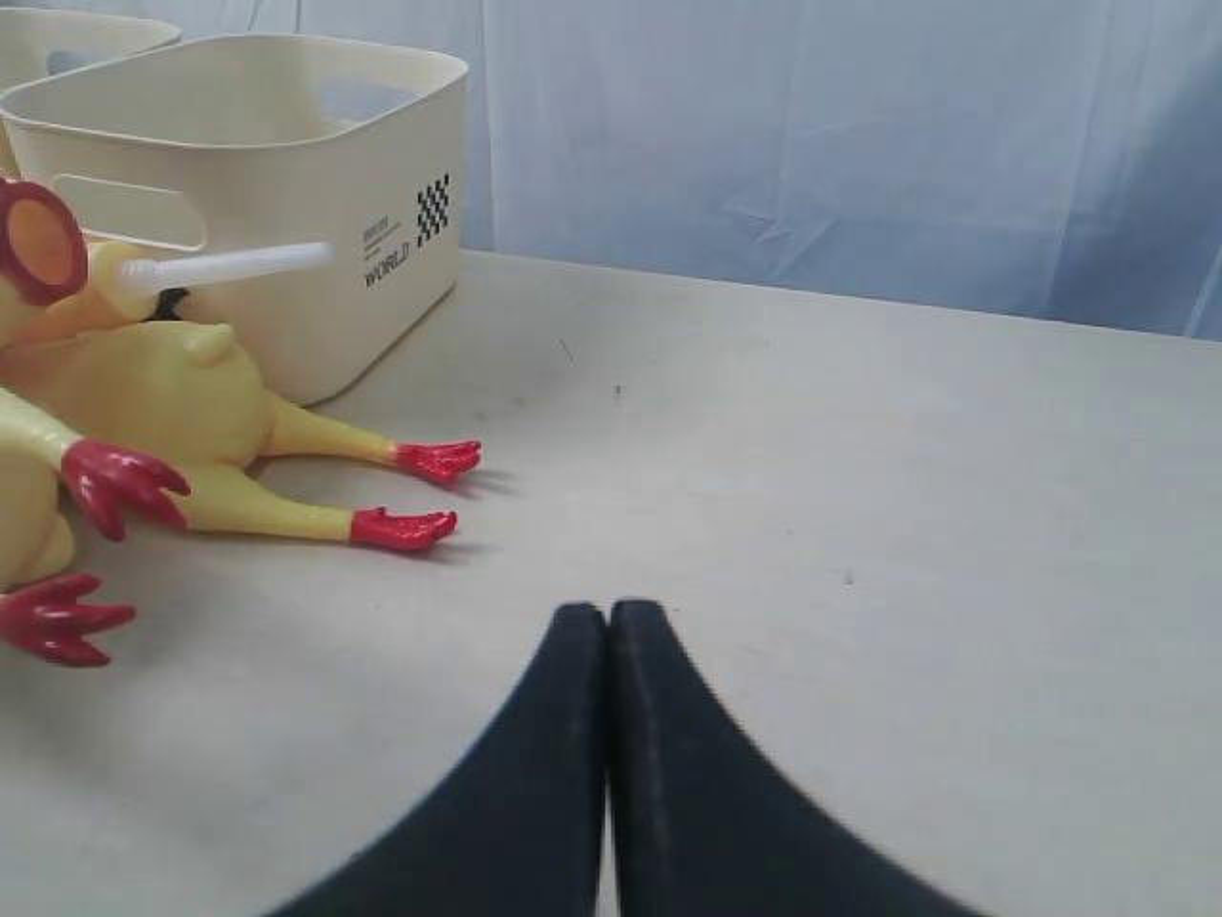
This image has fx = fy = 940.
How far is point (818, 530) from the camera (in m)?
0.43
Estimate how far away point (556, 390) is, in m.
0.53
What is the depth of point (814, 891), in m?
0.06
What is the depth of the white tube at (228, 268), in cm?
41.2
